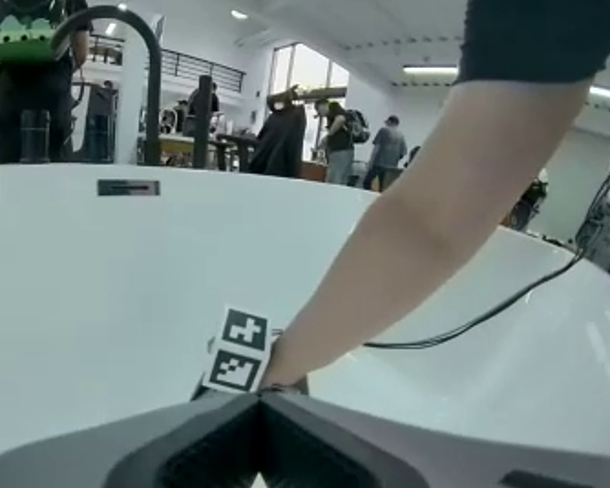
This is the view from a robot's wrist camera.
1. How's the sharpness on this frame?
Soft, a bit blurry
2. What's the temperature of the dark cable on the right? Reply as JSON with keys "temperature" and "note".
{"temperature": null, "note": "can't tell the cable's temperature from a photo"}
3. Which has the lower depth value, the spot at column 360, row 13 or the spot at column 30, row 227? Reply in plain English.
Going with the spot at column 30, row 227.
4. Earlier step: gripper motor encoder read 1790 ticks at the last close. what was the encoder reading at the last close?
It read 1790 ticks.
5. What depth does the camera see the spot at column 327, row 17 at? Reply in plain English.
317.9 centimetres from the camera.
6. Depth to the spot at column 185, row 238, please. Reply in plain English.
Depth: 46.0 centimetres.
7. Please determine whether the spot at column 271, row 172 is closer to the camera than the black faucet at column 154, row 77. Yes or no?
No.
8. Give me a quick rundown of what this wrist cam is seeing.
A bare arm in a dark sleeve reaches down over a big smooth white surface toward the dark gripper at the bottom of the frame. Black-and-white square markers sit near the hand, and a dark cable runs off to the right. Behind it is a large indoor space with several people, windows and a railing.
